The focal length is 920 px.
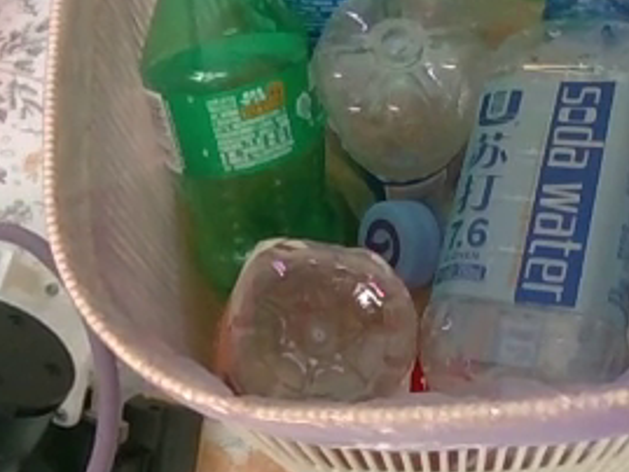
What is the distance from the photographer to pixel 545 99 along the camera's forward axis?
27.5 centimetres

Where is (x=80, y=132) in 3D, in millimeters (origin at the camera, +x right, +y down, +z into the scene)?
(-69, -31, 270)

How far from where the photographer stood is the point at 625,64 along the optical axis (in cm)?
27.3

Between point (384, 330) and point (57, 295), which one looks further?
point (57, 295)

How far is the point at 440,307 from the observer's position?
0.258 meters

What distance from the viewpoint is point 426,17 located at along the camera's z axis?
0.304 m

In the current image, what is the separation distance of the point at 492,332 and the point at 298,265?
56 mm

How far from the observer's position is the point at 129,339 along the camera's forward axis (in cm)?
22.7

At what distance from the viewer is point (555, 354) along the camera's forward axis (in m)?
0.244

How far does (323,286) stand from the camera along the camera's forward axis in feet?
0.840

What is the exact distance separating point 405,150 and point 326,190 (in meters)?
0.046

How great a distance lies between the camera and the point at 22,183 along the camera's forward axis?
61.7 cm

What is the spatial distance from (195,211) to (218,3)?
7.6 cm

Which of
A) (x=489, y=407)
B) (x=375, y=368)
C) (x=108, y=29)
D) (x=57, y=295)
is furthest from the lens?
(x=57, y=295)

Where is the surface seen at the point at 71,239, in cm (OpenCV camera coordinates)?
(-6.5, 0.1, 24.3)

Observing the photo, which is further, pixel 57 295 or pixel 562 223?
pixel 57 295

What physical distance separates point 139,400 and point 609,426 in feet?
0.968

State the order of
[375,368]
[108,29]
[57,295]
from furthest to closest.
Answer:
[57,295]
[108,29]
[375,368]

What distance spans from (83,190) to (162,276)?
0.210ft

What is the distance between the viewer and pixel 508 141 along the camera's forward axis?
27.6cm

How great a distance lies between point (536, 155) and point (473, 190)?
0.020 meters

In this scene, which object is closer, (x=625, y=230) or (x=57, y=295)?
(x=625, y=230)

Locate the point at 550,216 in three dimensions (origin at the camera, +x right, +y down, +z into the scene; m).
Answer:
(0.065, -0.005, 0.259)
